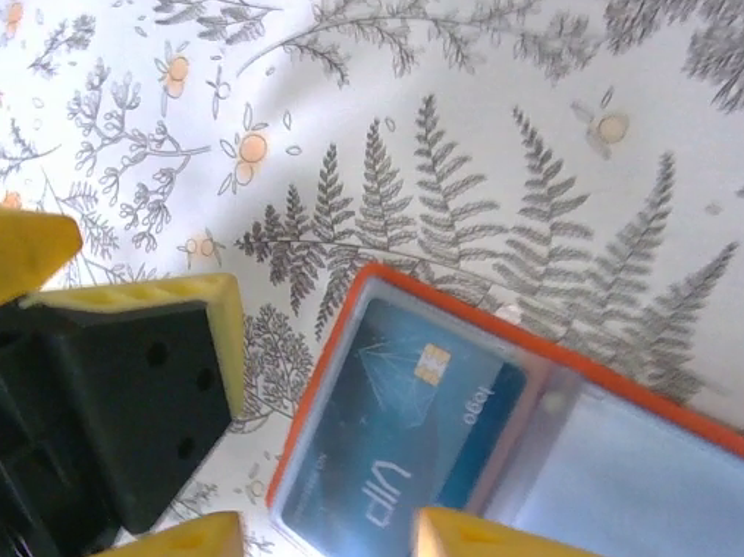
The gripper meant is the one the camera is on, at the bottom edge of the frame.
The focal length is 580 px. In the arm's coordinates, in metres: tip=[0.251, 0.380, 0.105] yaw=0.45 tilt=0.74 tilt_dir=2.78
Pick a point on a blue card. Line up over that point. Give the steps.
Blue card: at (423, 400)
Where the gripper would land: (483, 458)
Gap right in the picture ≈ -0.018 m
Gap up in the picture ≈ 0.016 m
Picture right, in the arm's axes = (cos(yaw), sin(yaw)) = (cos(0.45), sin(0.45)) = (0.900, 0.435)
Picture up, in the arm's axes = (-sin(yaw), cos(yaw)) = (-0.435, 0.900)
Move = gap right × picture right + gap up × picture up = -0.018 × (0.900, 0.435) + 0.016 × (-0.435, 0.900) = (-0.023, 0.007) m
Goal = tip + move = (0.251, 0.380) + (-0.023, 0.007) = (0.228, 0.387) m
Length of the move = √((-0.023)² + 0.007²) = 0.024 m
Already lined up (within 0.02 m)? 0.024 ≥ 0.02, so no
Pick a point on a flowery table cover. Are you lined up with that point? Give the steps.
Flowery table cover: at (556, 144)
Where the gripper would land: (483, 458)
Gap right in the picture ≈ 0.022 m
Gap up in the picture ≈ 0.089 m
Picture right, in the arm's axes = (cos(yaw), sin(yaw)) = (cos(0.45), sin(0.45)) = (0.900, 0.435)
Picture up, in the arm's axes = (-sin(yaw), cos(yaw)) = (-0.435, 0.900)
Move = gap right × picture right + gap up × picture up = 0.022 × (0.900, 0.435) + 0.089 × (-0.435, 0.900) = (-0.019, 0.090) m
Goal = tip + move = (0.251, 0.380) + (-0.019, 0.090) = (0.232, 0.470) m
Length of the move = √((-0.019)² + 0.090²) = 0.092 m
Lined up (within 0.02 m)? 0.092 ≥ 0.02, so no
